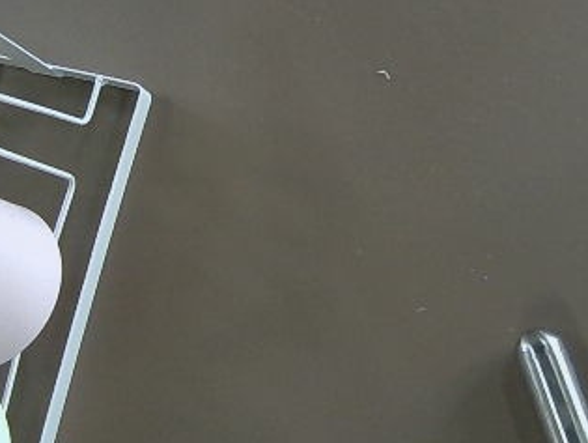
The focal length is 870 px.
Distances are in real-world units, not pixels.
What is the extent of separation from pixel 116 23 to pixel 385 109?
0.161 meters

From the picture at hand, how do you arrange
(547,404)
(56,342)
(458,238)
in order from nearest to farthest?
(547,404), (458,238), (56,342)

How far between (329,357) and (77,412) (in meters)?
0.133

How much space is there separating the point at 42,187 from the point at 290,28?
0.161 metres

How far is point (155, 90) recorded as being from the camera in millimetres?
476

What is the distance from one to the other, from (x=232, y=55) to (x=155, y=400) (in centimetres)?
18.5

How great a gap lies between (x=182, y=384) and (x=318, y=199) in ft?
0.380

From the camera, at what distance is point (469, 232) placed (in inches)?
17.10

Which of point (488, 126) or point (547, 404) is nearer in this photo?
point (547, 404)

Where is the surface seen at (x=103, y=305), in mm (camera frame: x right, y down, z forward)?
(-99, 43, 464)

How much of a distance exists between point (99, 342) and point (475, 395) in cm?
19.2

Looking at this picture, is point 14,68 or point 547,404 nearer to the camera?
point 547,404

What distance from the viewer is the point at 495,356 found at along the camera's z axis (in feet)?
1.392

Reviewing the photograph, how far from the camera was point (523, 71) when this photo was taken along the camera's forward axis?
17.32 inches

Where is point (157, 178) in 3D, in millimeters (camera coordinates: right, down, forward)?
(-73, -23, 469)

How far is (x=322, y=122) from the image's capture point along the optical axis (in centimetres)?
45.6

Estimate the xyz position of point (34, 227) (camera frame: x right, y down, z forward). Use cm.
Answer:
(-11.0, 0.2, 37.6)

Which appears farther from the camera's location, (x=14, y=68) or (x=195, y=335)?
(x=14, y=68)

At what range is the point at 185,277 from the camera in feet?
1.503

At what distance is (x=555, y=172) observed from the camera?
1.411ft

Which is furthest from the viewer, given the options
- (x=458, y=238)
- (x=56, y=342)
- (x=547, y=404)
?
(x=56, y=342)

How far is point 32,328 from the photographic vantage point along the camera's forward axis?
1.219 feet

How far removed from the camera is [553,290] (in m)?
0.423
